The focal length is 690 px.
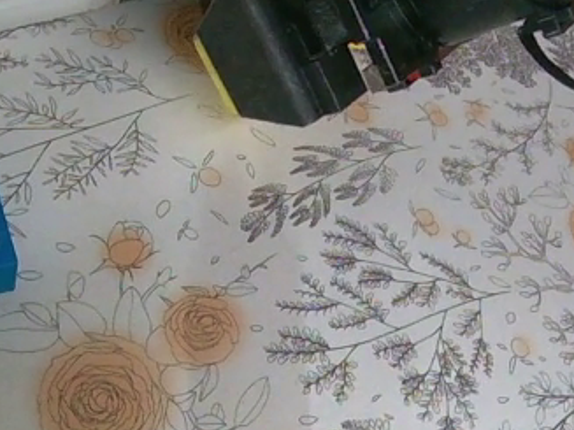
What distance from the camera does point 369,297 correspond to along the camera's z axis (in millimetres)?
271

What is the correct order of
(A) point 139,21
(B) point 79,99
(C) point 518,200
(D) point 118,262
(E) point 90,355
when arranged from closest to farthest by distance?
(E) point 90,355
(D) point 118,262
(B) point 79,99
(A) point 139,21
(C) point 518,200

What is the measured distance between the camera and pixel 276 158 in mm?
292

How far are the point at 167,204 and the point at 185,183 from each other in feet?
0.043

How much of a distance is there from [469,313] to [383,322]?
0.143ft

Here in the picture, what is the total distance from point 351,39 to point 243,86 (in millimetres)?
52

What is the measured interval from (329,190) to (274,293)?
0.195ft

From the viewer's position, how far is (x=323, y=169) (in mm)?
299

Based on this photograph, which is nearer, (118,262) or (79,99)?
(118,262)

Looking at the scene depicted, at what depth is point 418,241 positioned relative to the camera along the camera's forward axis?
0.297 m

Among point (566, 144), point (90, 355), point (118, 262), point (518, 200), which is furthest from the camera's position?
point (566, 144)

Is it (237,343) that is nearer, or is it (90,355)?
(90,355)

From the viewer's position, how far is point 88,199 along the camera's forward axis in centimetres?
24.8

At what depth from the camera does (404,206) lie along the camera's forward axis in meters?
0.306

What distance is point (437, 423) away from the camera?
25.1cm

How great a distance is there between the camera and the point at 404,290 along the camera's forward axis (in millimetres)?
280

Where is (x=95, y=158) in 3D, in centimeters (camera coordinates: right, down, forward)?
(-7.1, -2.1, 25.8)

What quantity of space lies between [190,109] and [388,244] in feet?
0.331

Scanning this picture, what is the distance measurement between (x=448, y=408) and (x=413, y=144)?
0.130 metres

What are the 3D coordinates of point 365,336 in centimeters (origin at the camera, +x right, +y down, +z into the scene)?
(3.0, 4.7, 26.1)

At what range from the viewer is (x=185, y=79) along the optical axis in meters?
0.296

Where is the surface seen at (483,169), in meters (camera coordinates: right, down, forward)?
(0.098, -0.023, 0.341)
